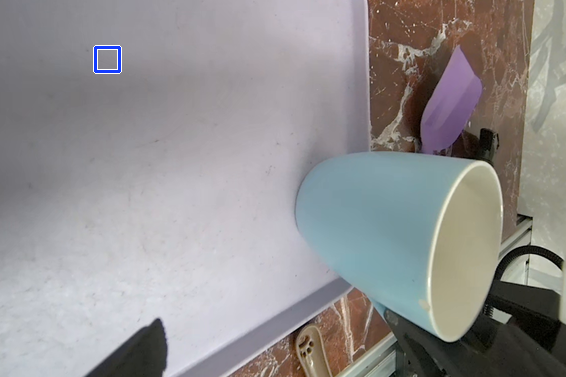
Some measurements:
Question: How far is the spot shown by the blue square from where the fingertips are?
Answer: approx. 135 mm

